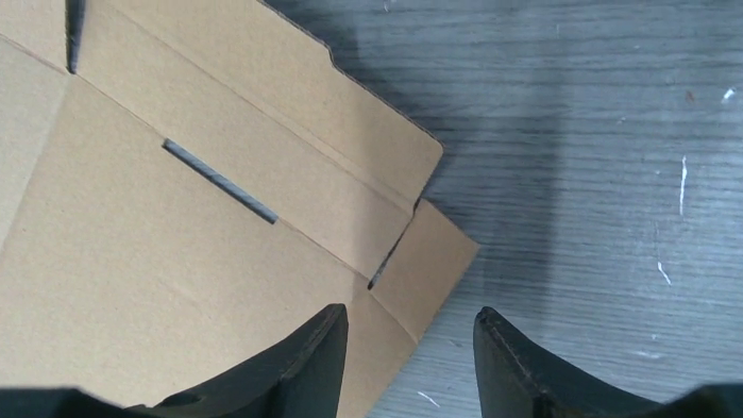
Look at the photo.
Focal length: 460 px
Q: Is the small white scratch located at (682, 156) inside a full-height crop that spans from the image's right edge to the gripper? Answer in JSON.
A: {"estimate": "yes"}
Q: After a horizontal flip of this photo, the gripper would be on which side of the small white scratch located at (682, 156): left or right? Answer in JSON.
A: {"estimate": "right"}
